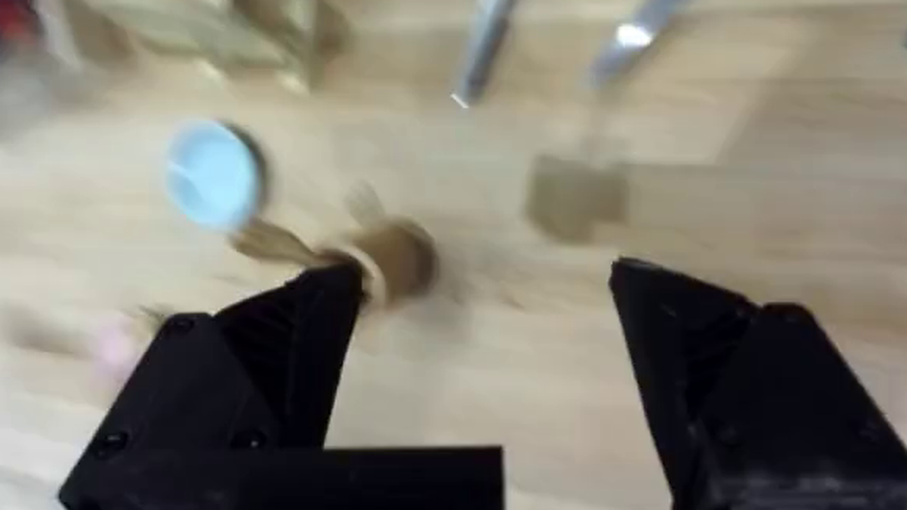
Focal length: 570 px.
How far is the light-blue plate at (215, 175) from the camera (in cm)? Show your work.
Actual span ≈ 7.9 cm
Edge pixels: (214, 122), (214, 229)
Apparent span = 229 - 122 = 107 px
Distance = focal length × actual span / apparent span = 570 × 7.9 / 107 = 42.1 cm
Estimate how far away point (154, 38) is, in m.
0.354
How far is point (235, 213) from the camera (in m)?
0.427
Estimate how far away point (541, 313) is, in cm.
37.1
